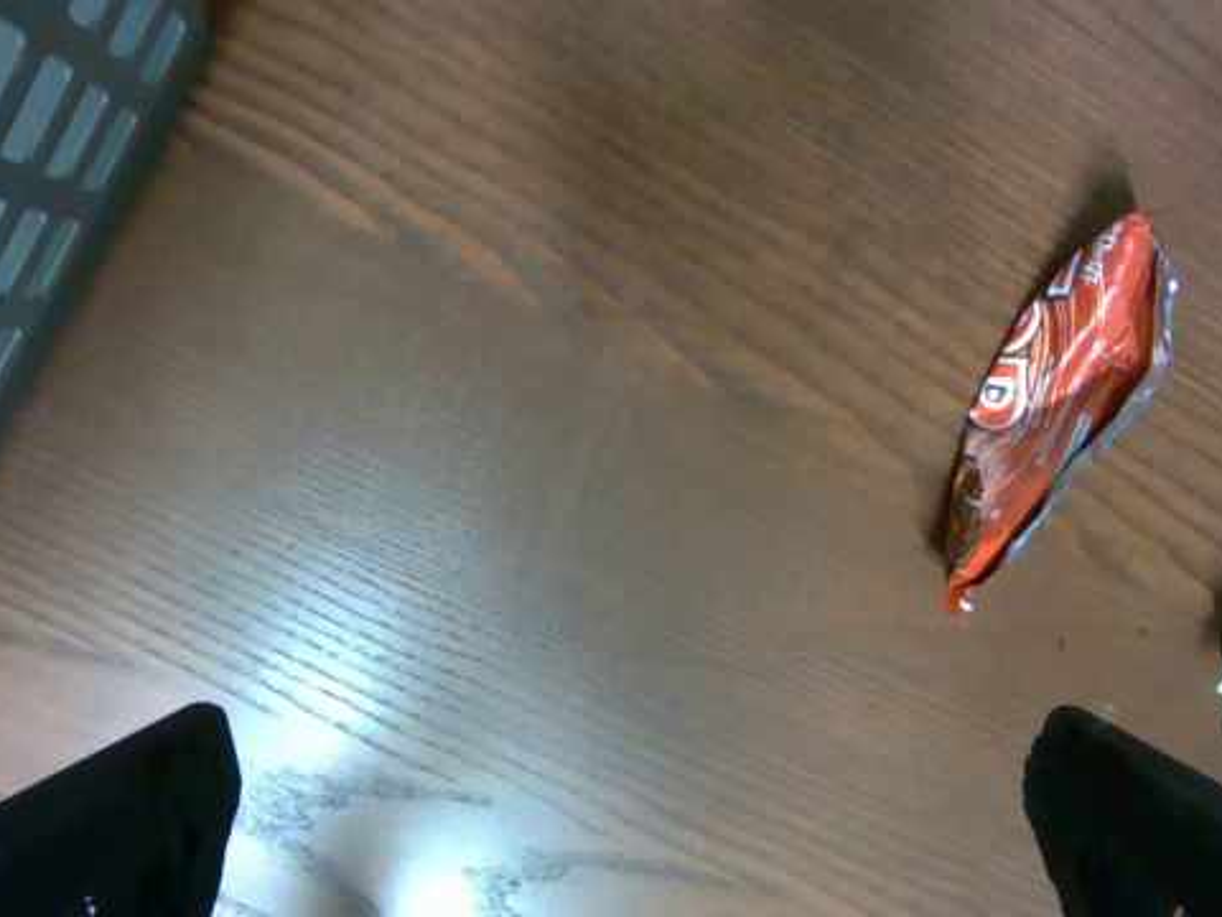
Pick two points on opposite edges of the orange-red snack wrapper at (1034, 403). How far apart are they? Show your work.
Actual span ≈ 5.2 cm
Edges: (991, 367), (1094, 454)
Span in pixels = √((1094 - 991)² + (454 - 367)²) = 135 px
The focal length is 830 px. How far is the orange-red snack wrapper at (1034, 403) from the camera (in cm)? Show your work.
Distance = focal length × actual span / span in pixels = 830 × 5.2 / 135 = 32.0 cm
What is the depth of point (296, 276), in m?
0.30
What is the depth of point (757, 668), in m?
0.33
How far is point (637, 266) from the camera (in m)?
0.31
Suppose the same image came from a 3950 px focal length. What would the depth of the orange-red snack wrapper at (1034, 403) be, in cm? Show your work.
Distance = focal length × actual span / span in pixels = 3950 × 5.2 / 135 = 152.1 cm
